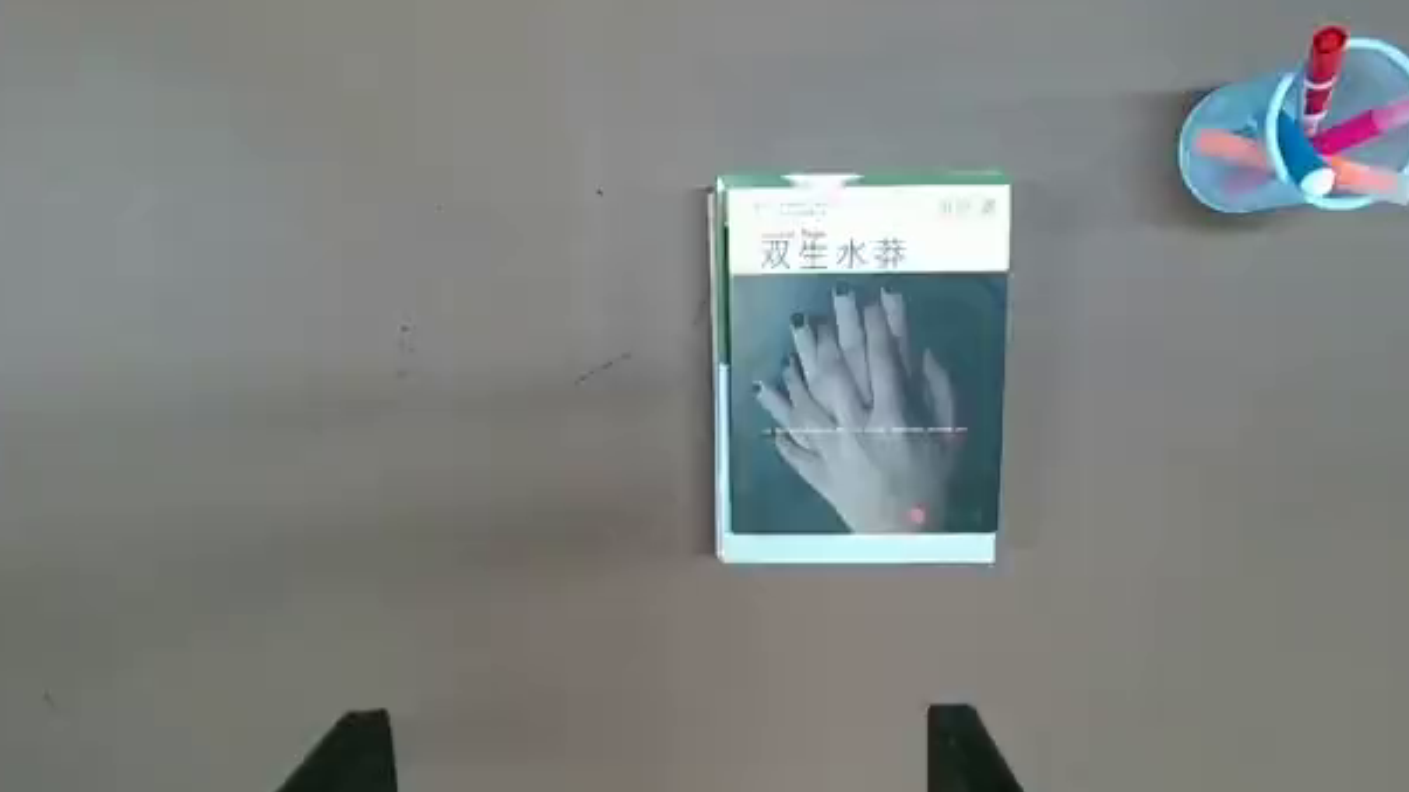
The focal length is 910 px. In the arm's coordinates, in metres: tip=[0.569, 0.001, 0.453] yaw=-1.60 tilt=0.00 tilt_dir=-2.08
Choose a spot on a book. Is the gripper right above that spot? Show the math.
Book: pixel (861, 365)
Where the gripper would land: (705, 397)
Error right in the picture ≈ 0.094 m
Error up in the picture ≈ 0.025 m
Picture right, in the arm's axes = (cos(yaw), sin(yaw)) = (cos(-1.60), sin(-1.60)) = (-0.029, -1.000)
Picture up, in the arm's axes = (-sin(yaw), cos(yaw)) = (1.000, -0.029)
Move = error right × picture right + error up × picture up = 0.094 × (-0.029, -1.000) + 0.025 × (1.000, -0.029) = (0.022, -0.095) m
New position = tip + move = (0.569, 0.001) + (0.022, -0.095) = (0.591, -0.094) m
Distance to move = √(0.022² + (-0.095)²) = 0.098 m
Lined up (within 0.02 m)? 0.098 ≥ 0.02, so no
